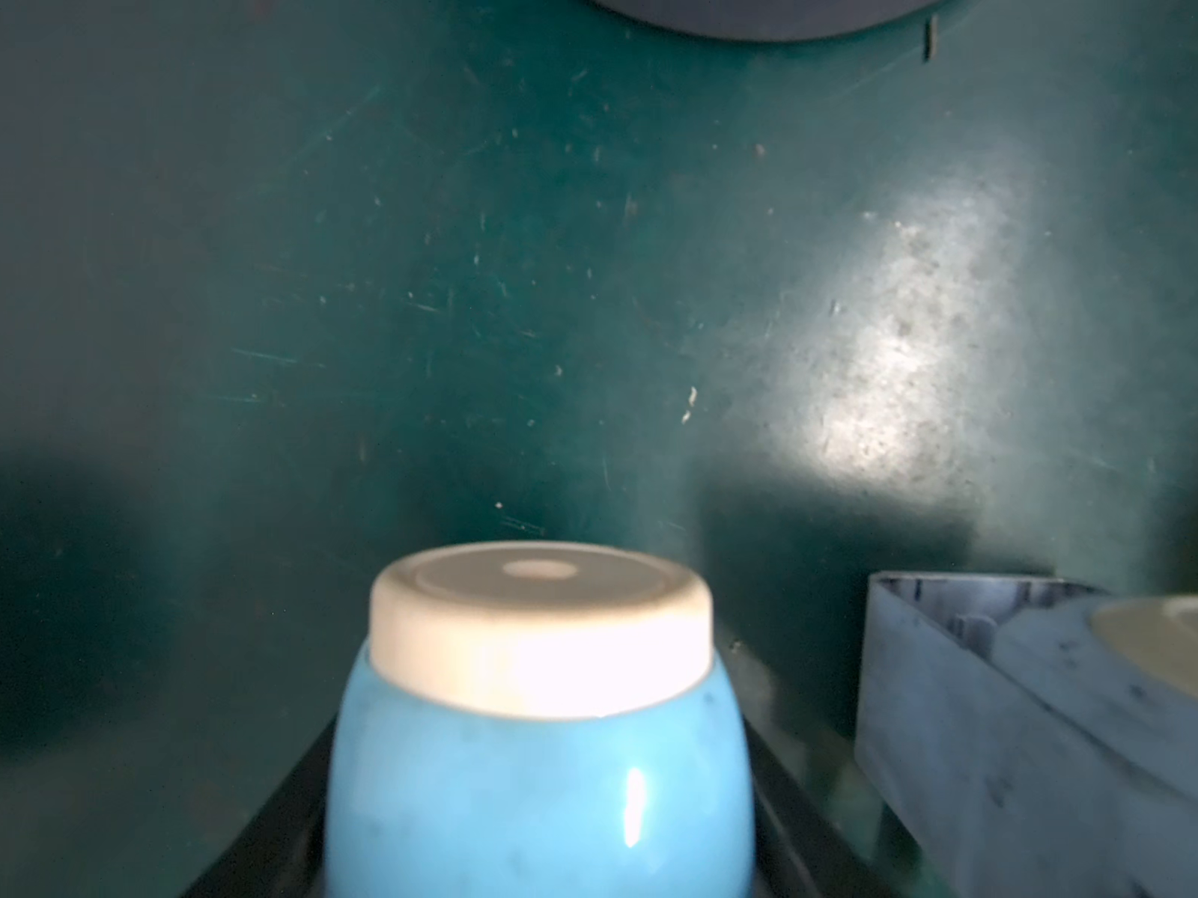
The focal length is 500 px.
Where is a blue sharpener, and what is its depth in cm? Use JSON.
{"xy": [540, 761], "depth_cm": 5.7}
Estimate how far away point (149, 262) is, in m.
0.127
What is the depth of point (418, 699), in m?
0.063
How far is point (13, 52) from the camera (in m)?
0.123
